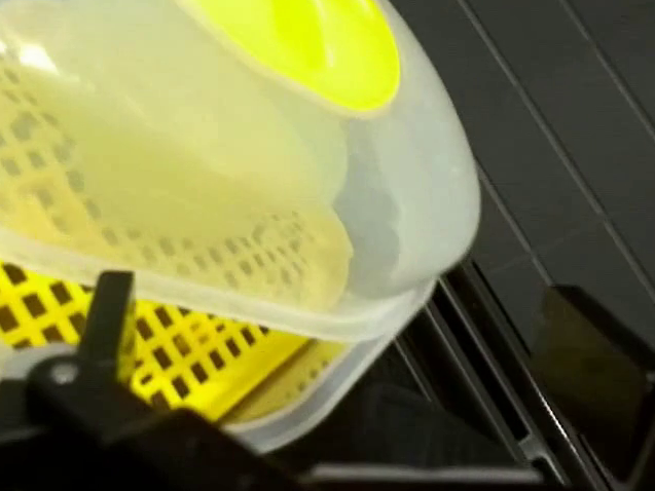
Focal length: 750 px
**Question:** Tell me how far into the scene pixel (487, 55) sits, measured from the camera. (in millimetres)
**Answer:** Maybe 496 millimetres.

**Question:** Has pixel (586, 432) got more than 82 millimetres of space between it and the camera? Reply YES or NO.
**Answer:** YES

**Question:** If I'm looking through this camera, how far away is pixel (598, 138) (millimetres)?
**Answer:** 483 millimetres, roughly.

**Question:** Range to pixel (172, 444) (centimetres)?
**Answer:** Roughly 9.0 centimetres from the viewpoint.

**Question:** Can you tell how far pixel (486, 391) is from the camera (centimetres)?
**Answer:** The camera is 49.5 centimetres from pixel (486, 391).

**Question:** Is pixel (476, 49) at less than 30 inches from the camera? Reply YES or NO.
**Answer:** YES

